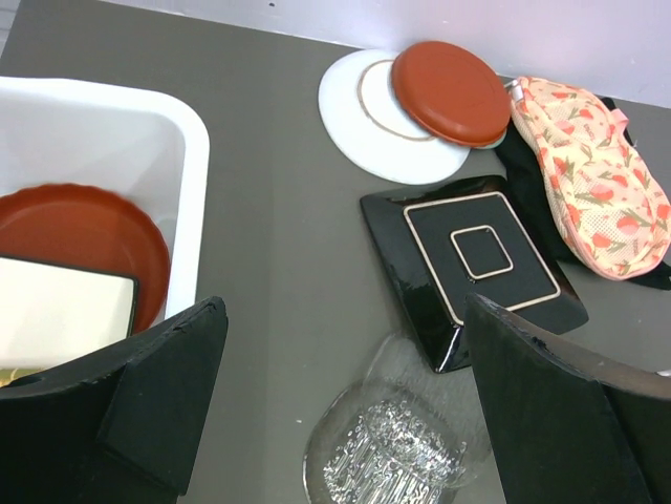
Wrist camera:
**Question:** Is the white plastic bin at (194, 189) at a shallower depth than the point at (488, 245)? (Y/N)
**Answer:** Y

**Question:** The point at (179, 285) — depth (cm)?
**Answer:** I'd estimate 24.6 centimeters.

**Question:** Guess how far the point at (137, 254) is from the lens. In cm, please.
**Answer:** The camera is 37.0 centimeters from the point at (137, 254).

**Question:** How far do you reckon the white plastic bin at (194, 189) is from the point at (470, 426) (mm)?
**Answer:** Straight line: 342 millimeters.

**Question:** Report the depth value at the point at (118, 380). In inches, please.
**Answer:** About 3.2 inches from the camera.

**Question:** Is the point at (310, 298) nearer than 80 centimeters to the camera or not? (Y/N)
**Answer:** Y

